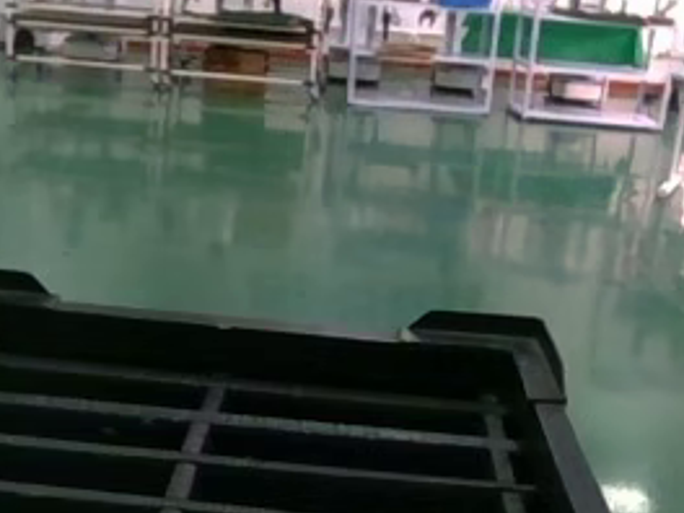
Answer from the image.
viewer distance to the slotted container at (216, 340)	0.53m.
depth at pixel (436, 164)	4.76m.
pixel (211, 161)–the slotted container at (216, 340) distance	3.91m.
